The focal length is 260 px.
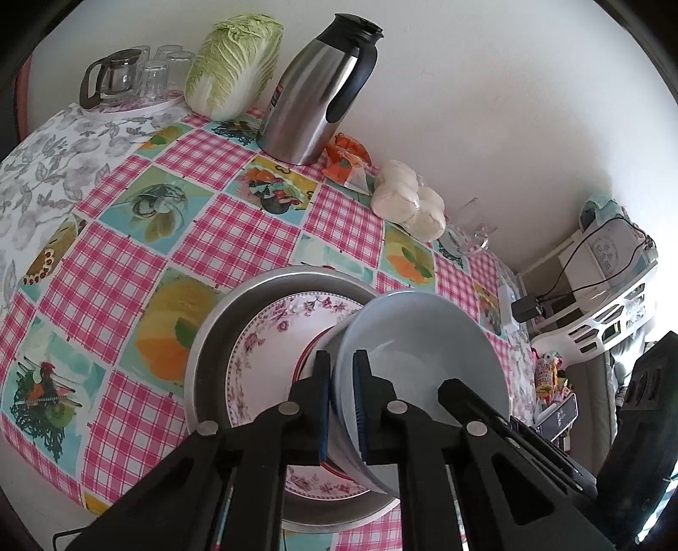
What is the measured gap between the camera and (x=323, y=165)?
0.44 m

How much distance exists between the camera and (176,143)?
0.968 ft

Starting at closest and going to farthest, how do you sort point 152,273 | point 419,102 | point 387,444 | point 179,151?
point 387,444 < point 152,273 < point 179,151 < point 419,102

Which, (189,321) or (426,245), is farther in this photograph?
(426,245)

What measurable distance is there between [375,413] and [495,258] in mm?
735

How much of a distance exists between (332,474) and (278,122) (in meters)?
0.46

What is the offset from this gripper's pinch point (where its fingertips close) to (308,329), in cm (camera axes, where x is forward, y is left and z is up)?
(10.6, 2.7, -0.1)

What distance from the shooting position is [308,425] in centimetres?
7.4

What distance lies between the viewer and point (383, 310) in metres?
0.14

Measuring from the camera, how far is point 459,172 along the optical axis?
0.54 meters

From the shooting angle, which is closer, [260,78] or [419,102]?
[260,78]

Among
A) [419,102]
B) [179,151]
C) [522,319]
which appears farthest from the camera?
[522,319]

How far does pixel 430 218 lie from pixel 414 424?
411 millimetres

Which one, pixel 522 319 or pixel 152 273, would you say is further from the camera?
pixel 522 319

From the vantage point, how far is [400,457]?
64 millimetres

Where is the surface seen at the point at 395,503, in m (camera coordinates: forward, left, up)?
(0.164, -0.049, -0.182)

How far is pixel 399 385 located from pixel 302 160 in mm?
392

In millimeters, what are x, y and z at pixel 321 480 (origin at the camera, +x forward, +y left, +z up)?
(167, 13, -150)

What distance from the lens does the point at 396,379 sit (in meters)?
0.15

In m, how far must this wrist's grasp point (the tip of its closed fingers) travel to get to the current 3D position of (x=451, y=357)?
0.08

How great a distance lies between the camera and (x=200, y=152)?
1.020 ft

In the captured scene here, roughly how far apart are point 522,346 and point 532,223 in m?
0.36

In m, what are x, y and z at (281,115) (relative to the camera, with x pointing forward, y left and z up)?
(0.332, 0.088, 0.275)

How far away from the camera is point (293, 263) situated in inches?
12.08

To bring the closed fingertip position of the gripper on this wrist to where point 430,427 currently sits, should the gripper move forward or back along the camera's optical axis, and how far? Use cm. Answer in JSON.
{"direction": "back", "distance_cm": 6.3}

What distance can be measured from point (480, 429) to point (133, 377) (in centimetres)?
24.8

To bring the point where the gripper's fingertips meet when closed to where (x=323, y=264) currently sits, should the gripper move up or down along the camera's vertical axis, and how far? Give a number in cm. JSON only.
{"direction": "up", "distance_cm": 6.8}
